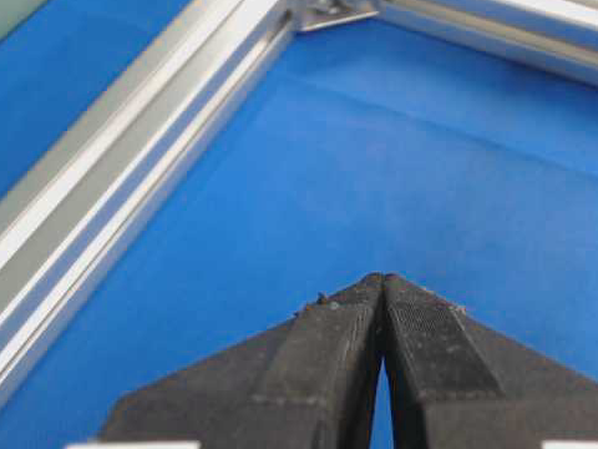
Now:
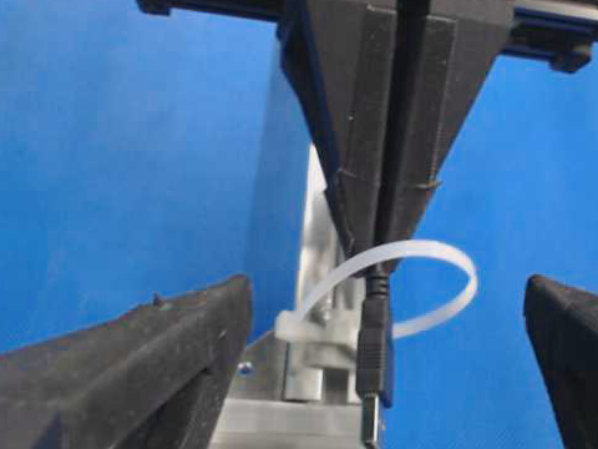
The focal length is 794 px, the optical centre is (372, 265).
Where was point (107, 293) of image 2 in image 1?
out of view
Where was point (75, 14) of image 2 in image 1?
[511, 225]
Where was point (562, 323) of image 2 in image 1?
on the gripper
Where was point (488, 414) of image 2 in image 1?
out of view
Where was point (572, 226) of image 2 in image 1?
out of view
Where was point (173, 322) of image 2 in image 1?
on the gripper
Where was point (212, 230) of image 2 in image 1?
out of view
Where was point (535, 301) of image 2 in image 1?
on the gripper
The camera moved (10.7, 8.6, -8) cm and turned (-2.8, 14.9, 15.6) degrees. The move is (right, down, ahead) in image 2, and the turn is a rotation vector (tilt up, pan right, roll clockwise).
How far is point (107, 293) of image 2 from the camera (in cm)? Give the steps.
In image 1: out of view, so can't triangulate
Depth by eye: about 28.1 cm
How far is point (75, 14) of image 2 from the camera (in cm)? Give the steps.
In image 1: (511, 225)
Lens distortion: small
Corrected for the turn = (511, 225) rotated by (2.8, -14.9, -15.6) degrees = (285, 179)
Disparity in x = 285 - 75 = 210 px
Pixels from centre = 285 - 372 = -87 px
Depth = (focal length * move right - pixels from centre * move ahead) / disparity = (794 * 10.7 - (-87) * (-8)) / 210 = (8495.8 - 696) / 210 = 7799.8 / 210 = 37.1 cm
